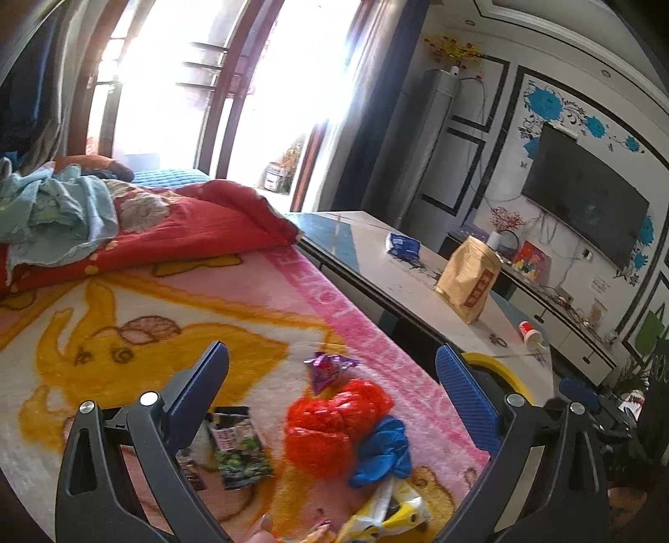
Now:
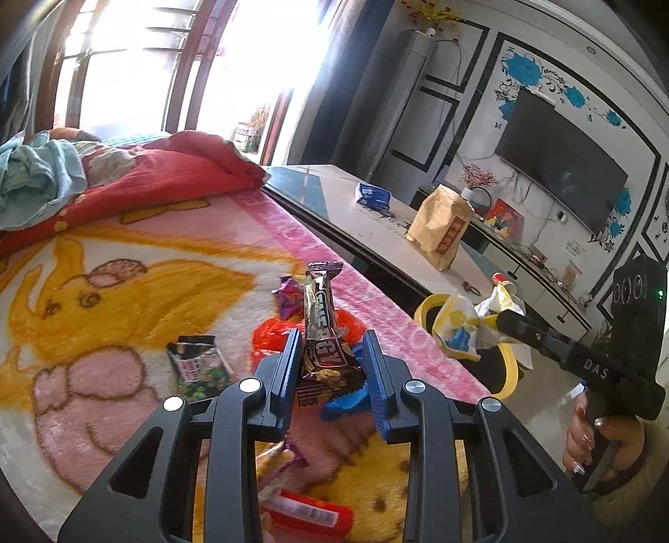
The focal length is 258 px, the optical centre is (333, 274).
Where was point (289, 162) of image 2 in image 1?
[320, 207]
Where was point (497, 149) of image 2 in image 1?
[524, 190]
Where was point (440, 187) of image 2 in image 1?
[469, 238]
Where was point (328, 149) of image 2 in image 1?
[358, 193]
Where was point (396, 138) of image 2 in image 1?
[425, 182]
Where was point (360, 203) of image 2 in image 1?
[390, 253]
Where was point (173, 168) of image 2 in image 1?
[206, 221]
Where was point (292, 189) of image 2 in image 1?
[324, 239]
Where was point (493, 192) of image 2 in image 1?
[520, 235]
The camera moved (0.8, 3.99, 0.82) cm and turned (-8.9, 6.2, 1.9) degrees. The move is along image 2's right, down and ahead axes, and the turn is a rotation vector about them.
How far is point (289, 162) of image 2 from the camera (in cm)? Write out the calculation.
Same point in image 1: (320, 207)
Lens distortion: too large to triangulate
Depth by eye ~ 177.1 cm
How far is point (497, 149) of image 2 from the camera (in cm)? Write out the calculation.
Same point in image 1: (524, 190)
Lens distortion: too large to triangulate
Depth by eye ~ 168.5 cm
